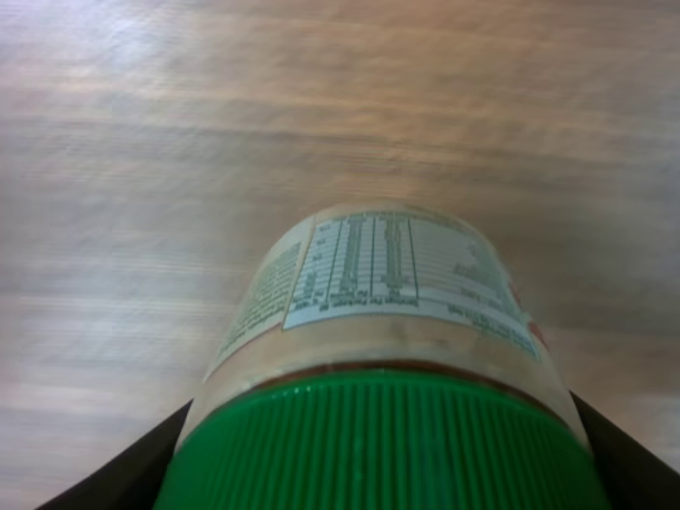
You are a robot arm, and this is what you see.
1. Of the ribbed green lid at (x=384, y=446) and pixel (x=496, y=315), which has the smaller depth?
ribbed green lid at (x=384, y=446)
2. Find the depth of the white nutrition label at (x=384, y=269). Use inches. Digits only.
3.2
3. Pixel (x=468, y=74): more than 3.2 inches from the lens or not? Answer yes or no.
Yes.
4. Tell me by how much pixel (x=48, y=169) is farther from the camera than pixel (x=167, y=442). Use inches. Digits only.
5.0
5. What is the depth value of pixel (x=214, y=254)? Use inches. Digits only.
8.2
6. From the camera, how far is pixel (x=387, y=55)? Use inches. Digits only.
6.7
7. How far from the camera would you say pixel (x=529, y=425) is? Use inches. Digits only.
2.3
